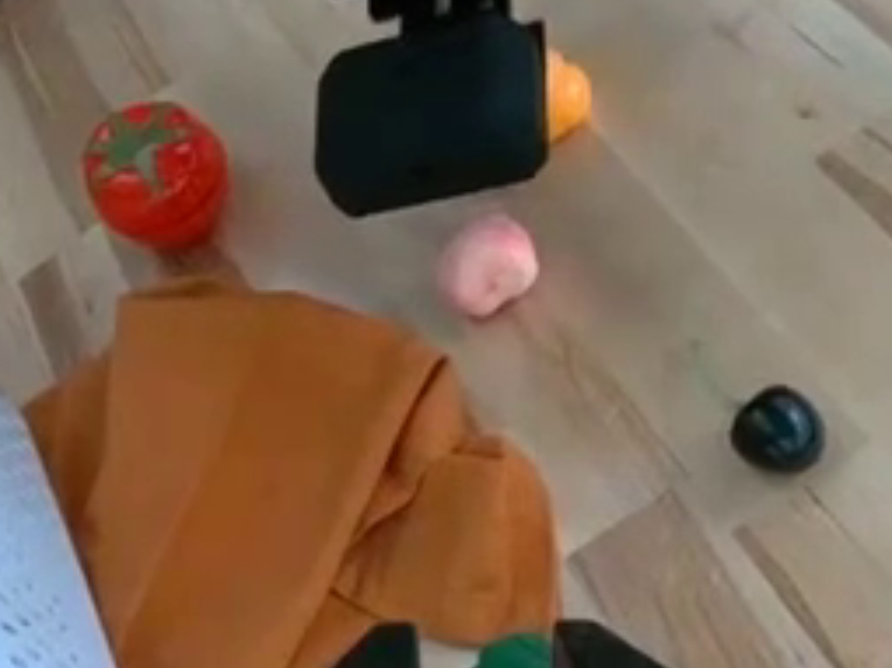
**Check whether the red tomato located at <152, 162> measures more than 4 in from side to side. Yes or no?**
No.

**How far apart are the red tomato located at <152, 162> and the orange toy fruit located at <582, 117> in real space, point to point?**
6.2 in.

**Along the viewing direction, how far away is the red tomato located at <152, 162>?**
16.5 in.

**Estimate the camera's range to the orange toy fruit located at <582, 117>.**
15.8 in.

